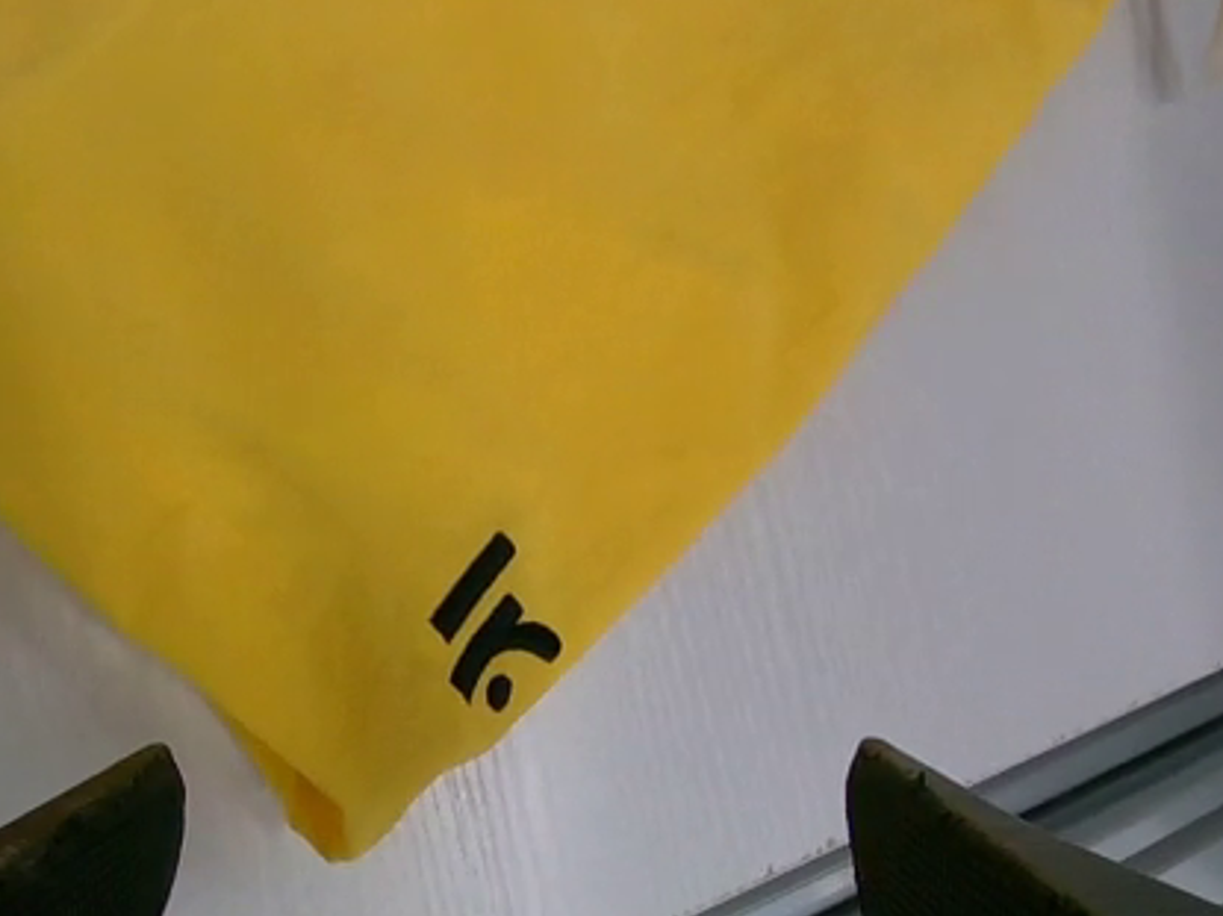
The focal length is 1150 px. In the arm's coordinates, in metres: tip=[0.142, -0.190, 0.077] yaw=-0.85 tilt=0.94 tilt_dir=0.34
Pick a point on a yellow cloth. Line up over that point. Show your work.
Yellow cloth: at (358, 281)
Where the gripper would land: (380, 722)
Gap right in the picture ≈ -0.001 m
Gap up in the picture ≈ 0.074 m
Picture right, in the arm's axes = (cos(yaw), sin(yaw)) = (cos(-0.85), sin(-0.85)) = (0.660, -0.751)
Picture up, in the arm's axes = (-sin(yaw), cos(yaw)) = (0.751, 0.660)
Move = gap right × picture right + gap up × picture up = -0.001 × (0.660, -0.751) + 0.074 × (0.751, 0.660) = (0.055, 0.050) m
Goal = tip + move = (0.142, -0.190) + (0.055, 0.050) = (0.197, -0.140) m
Length of the move = √(0.055² + 0.050²) = 0.074 m
Lined up before moving (within 0.02 m)? 0.074 ≥ 0.02, so no
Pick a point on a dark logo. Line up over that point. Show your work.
Dark logo: at (502, 634)
Where the gripper would land: (380, 722)
Gap right in the picture ≈ 0.024 m
Gap up in the picture ≈ 0.014 m
Picture right, in the arm's axes = (cos(yaw), sin(yaw)) = (cos(-0.85), sin(-0.85)) = (0.660, -0.751)
Picture up, in the arm's axes = (-sin(yaw), cos(yaw)) = (0.751, 0.660)
Move = gap right × picture right + gap up × picture up = 0.024 × (0.660, -0.751) + 0.014 × (0.751, 0.660) = (0.026, -0.009) m
Goal = tip + move = (0.142, -0.190) + (0.026, -0.009) = (0.168, -0.199) m
Length of the move = √(0.026² + (-0.009)²) = 0.028 m
Lined up before moving (within 0.02 m)? 0.028 ≥ 0.02, so no
